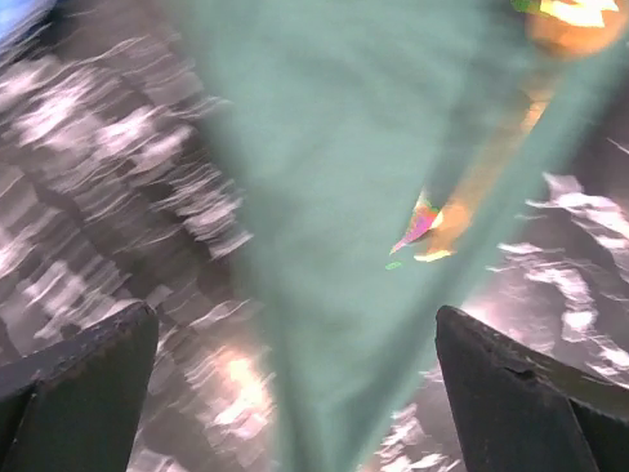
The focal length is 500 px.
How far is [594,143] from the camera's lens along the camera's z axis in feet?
1.128

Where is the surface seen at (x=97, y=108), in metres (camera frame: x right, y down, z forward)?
(-0.147, -0.086, 0.339)

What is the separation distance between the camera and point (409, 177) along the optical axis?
1.121 feet

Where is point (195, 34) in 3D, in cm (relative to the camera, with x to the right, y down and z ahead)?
(-8.0, -13.5, 33.8)

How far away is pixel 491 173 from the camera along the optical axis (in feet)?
1.125

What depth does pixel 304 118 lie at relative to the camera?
1.113 feet

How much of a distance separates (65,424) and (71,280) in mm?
280

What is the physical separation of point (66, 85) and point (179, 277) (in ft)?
0.496

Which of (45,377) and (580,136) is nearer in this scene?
(45,377)

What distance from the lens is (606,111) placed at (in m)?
0.344

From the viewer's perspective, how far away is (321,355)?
34.2cm

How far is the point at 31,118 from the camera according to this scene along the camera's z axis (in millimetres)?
338

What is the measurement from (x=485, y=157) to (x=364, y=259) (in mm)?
107

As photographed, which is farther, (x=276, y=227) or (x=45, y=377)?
(x=276, y=227)

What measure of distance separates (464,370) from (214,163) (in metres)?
0.253

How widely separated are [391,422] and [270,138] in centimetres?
21.1

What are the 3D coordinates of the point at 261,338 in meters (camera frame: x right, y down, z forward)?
(-0.037, 0.070, 0.342)

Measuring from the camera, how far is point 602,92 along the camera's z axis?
1.126 ft

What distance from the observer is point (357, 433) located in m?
0.339

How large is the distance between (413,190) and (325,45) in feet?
0.370

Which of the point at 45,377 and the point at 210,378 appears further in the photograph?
the point at 210,378
